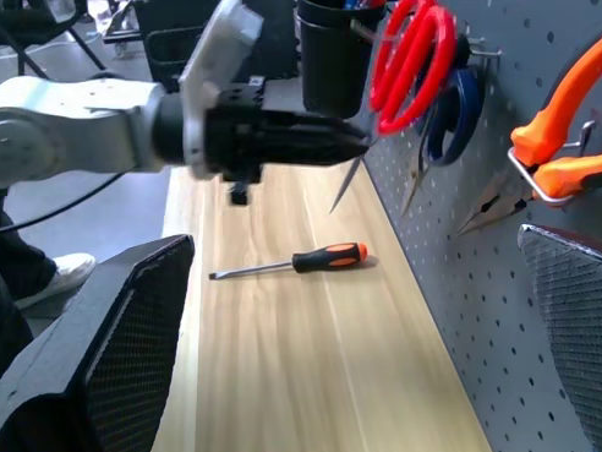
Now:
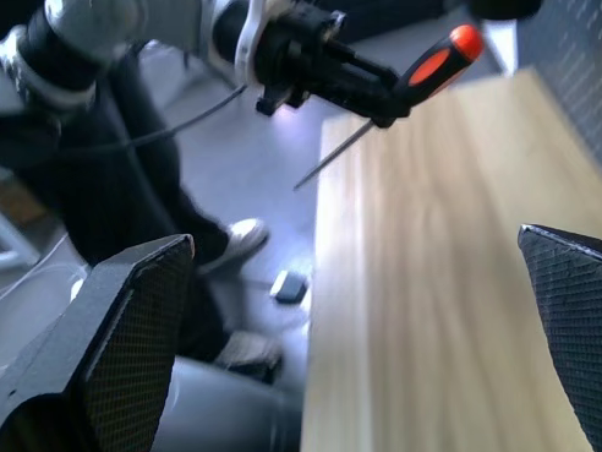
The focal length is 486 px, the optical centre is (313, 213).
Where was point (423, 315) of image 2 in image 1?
[248, 355]
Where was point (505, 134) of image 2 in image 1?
[330, 202]
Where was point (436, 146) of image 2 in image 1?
[272, 206]
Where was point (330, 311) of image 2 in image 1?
hidden
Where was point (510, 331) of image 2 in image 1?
[317, 369]
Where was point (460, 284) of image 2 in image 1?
[281, 329]
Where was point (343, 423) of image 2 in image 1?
out of view
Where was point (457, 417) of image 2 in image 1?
[267, 442]
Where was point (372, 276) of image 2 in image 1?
[205, 319]
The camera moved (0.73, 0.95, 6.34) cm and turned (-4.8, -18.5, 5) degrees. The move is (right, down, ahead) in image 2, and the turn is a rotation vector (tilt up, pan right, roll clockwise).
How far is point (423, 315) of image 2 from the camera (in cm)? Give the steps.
In image 1: (248, 355)
Lens distortion: small
Without the rotation = (248, 355) rotated by (4.8, 18.5, -5) degrees = (417, 311)
Disparity in x = 417 - 423 = -6 px, too small to triangulate
Estimated depth ≈ 39.4 cm
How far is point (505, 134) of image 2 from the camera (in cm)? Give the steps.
In image 1: (330, 202)
Lens distortion: small
Without the rotation = (330, 202) rotated by (4.8, 18.5, -5) degrees = (492, 150)
Disparity in y = 150 - 134 = 16 px
Pixels from centre = 150 - 213 = -63 px
Depth = (focal length * move down - pixels from centre * move ahead) / disparity = (486 * 0.95 - (-63) * 6.34) / 16 = (461.7 - (-399.42)) / 16 = 861.12 / 16 = 53.8 cm
